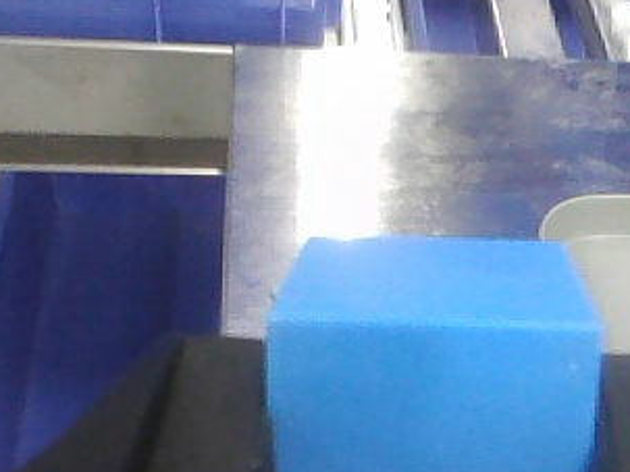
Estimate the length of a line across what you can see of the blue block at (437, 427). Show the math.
Physical span ≈ 3.2 cm
Edges: (275, 423), (593, 431)
Span in the image = √((593 − 275)² + (431 − 423)²) = 318 px
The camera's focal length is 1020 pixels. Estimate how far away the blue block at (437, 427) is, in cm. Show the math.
Depth = focal length × physical span ÷ span in the image = 1020 × 3.2 ÷ 318 = 10.3 cm
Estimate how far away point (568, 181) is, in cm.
48.2
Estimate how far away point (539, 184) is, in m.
0.48
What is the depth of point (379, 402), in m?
0.10
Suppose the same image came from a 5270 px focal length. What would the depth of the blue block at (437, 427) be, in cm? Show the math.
Depth = focal length × physical span ÷ span in the image = 5270 × 3.2 ÷ 318 = 53.0 cm
